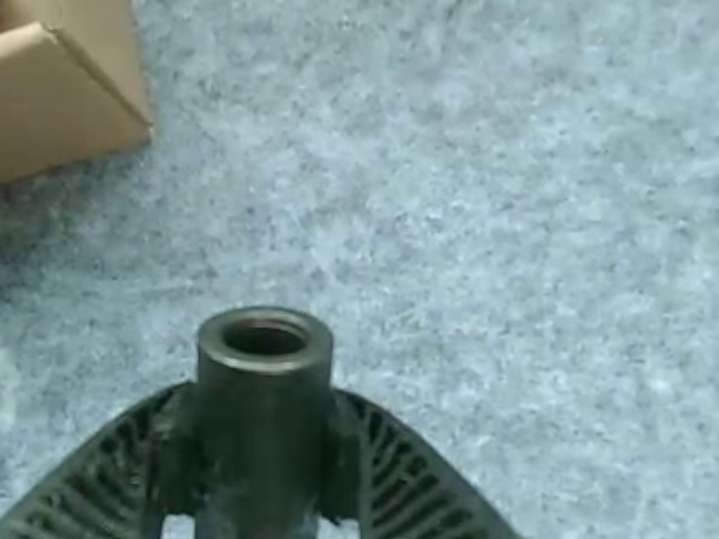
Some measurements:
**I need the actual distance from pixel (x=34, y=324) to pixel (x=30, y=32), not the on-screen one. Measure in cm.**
I get 7.2cm.

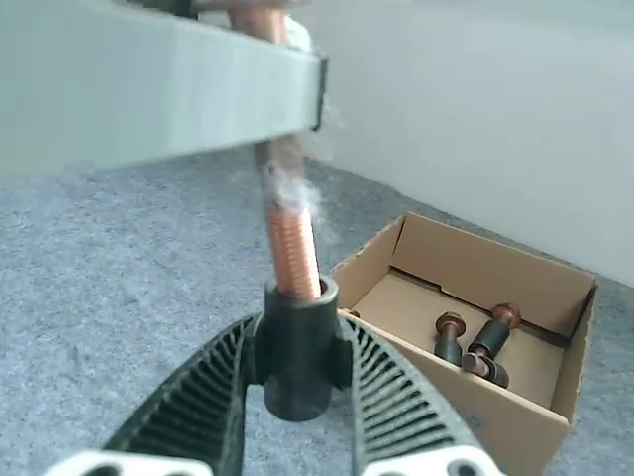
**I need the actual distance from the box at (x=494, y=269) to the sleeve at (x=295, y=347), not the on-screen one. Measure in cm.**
I get 27.8cm.

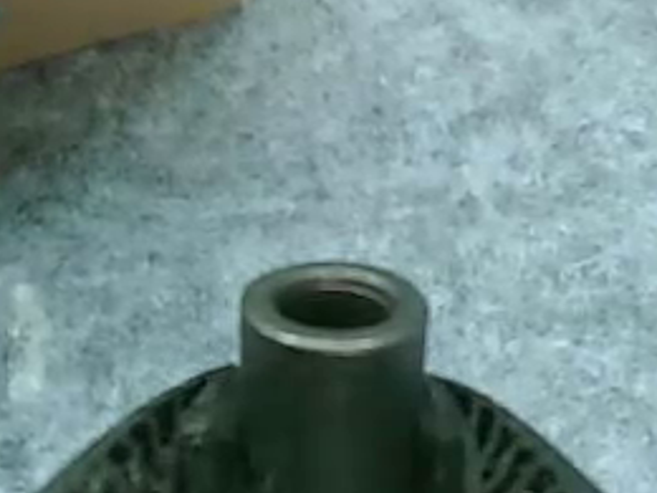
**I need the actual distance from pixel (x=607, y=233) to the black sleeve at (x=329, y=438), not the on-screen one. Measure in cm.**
I get 8.3cm.

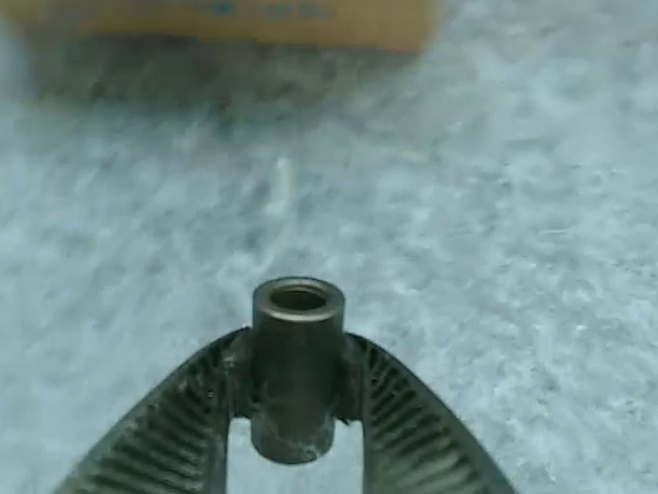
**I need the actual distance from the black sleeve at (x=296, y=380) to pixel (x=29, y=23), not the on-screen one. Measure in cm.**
I get 16.7cm.

